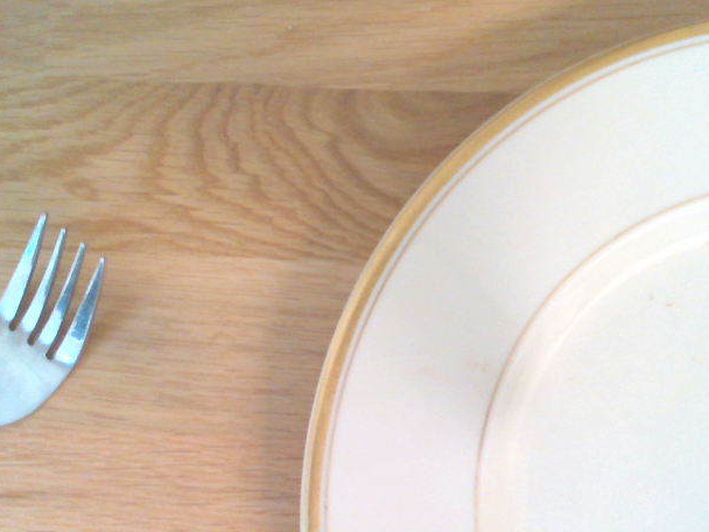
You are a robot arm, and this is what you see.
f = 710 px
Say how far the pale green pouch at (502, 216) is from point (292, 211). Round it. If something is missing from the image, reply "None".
None
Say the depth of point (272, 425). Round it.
I'd say 8 in.
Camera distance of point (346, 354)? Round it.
About 7 in from the camera.
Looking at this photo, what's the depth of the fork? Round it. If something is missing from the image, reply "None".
I'd say 8 in.
